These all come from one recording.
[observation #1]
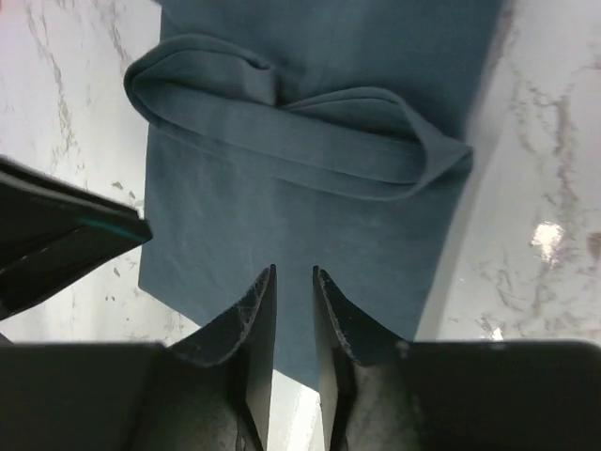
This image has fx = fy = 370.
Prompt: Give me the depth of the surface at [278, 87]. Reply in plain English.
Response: I'd say 21.1cm.

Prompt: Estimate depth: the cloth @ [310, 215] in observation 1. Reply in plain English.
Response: 22.0cm or so.

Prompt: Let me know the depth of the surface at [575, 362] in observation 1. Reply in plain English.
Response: I'd say 3.3cm.

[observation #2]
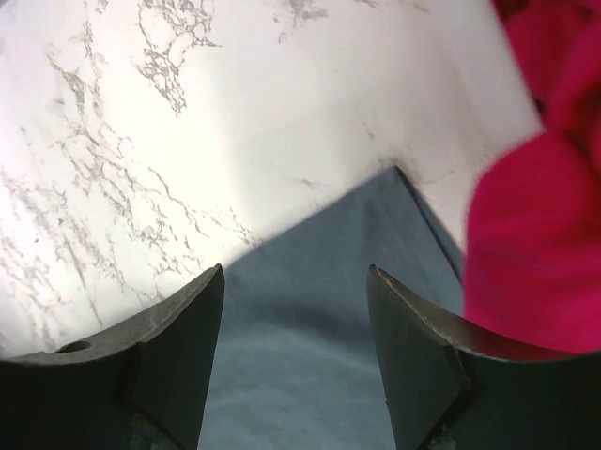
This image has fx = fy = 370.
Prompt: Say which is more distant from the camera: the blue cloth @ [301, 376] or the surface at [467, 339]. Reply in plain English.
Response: the blue cloth @ [301, 376]

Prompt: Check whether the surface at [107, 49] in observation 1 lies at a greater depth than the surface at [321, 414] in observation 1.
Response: Yes

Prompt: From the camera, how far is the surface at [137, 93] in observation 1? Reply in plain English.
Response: I'd say 25.2cm.

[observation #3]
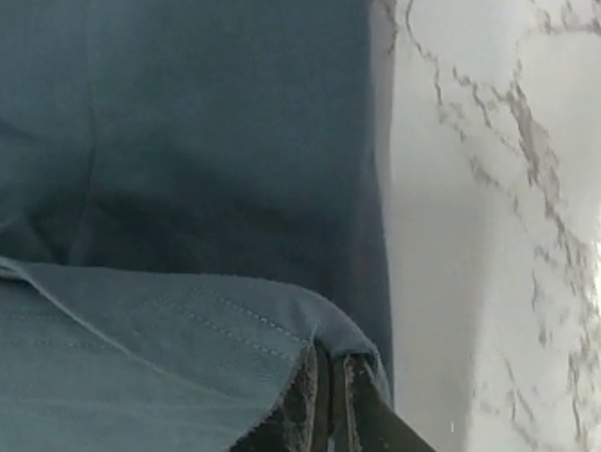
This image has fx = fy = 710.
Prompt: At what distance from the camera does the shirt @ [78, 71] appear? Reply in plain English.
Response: The shirt @ [78, 71] sits about 20.4cm away.

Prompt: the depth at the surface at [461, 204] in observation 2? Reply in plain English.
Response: That's 21.2cm.

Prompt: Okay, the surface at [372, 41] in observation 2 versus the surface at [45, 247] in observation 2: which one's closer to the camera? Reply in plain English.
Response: the surface at [372, 41] in observation 2

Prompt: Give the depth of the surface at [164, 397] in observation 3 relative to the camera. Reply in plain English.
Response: Estimated at 18.5cm.

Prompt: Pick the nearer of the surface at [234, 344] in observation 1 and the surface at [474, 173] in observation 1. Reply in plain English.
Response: Looks like the surface at [234, 344] in observation 1.

